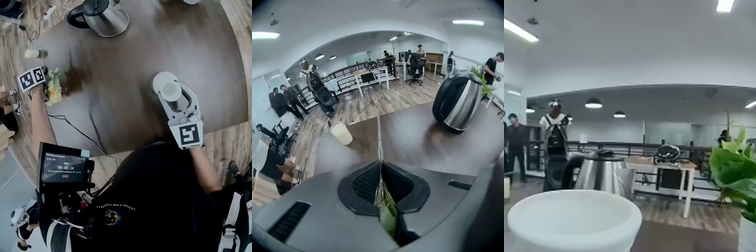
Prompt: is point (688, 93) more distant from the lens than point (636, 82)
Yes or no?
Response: Yes.

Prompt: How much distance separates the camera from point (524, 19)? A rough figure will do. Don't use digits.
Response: Three hundred twenty centimetres.

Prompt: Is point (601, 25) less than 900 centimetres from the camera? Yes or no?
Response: Yes.

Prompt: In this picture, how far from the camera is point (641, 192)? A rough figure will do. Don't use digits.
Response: Three hundred forty-five centimetres.

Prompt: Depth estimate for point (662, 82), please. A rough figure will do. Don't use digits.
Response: Three hundred sixty-three centimetres.

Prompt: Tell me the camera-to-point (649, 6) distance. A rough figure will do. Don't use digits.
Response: Three hundred forty-four centimetres.

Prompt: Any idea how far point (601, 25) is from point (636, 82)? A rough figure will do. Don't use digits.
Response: One hundred thirty-eight centimetres.

